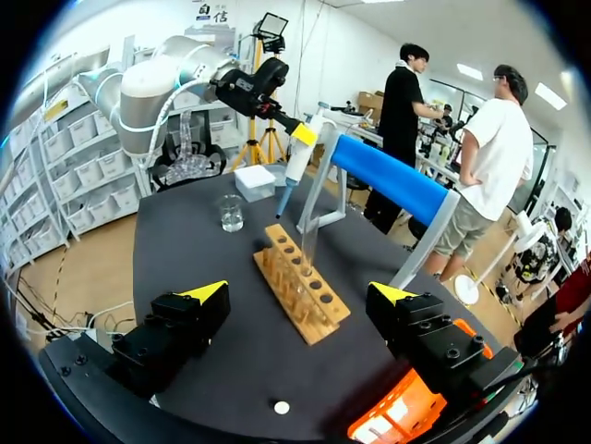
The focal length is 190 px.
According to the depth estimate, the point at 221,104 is 5ft from the camera.
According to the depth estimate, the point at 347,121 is 7ft from the camera.
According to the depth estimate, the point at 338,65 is 8ft from the camera.
